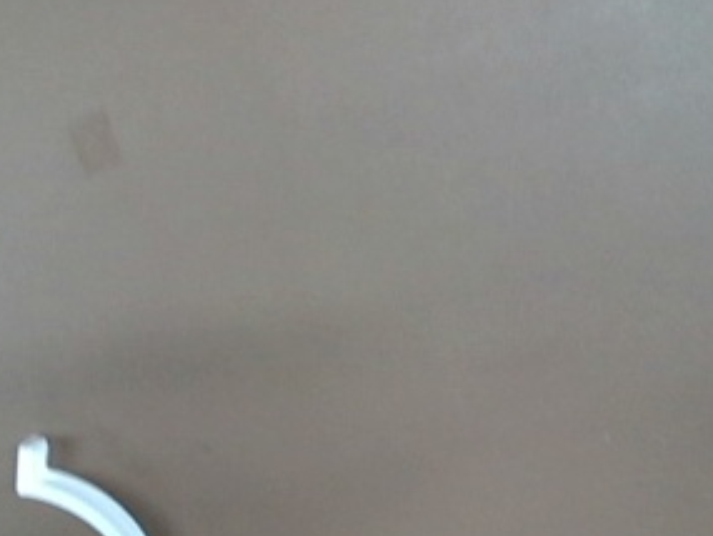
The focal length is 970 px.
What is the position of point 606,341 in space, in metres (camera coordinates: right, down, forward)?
(0.133, 0.039, 0.517)

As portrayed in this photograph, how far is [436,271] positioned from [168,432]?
17.1 cm

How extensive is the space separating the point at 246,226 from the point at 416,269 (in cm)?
9.3

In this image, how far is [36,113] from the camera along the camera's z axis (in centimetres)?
51.3

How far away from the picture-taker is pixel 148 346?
0.525 metres

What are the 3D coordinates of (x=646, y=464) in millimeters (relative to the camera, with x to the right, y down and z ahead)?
(157, 106, 524)

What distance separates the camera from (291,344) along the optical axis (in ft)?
1.715

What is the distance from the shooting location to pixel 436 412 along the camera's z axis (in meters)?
0.524

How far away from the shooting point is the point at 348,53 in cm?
50.5

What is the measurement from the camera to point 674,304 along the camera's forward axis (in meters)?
0.514

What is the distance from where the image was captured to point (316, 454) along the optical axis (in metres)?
0.529

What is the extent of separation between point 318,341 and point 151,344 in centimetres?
9.2

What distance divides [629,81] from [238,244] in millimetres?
219

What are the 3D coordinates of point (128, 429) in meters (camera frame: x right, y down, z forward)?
(-0.126, 0.089, 0.531)

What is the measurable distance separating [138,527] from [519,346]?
0.234 metres

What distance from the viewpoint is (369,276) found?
1.698ft

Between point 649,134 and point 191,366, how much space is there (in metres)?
0.271

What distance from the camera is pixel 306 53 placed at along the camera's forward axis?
50.5cm
